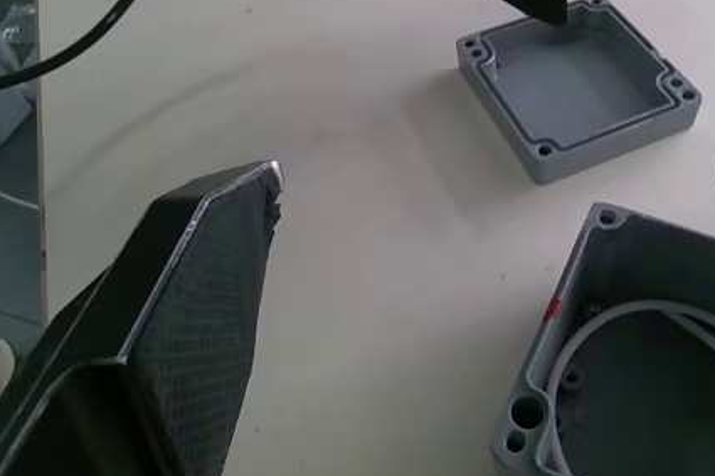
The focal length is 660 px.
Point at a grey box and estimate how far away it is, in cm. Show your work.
Pixel: (582, 91)
Edge pixels: (491, 116), (657, 51)
Apparent span = √((657 - 491)² + (116 - 51)²) = 178 px
True span ≈ 7.3 cm
Distance = focal length · true span / apparent span = 660 · 7.3 / 178 = 27.1 cm
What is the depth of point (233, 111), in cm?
28.3
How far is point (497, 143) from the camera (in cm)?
25.9
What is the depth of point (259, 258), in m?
0.09
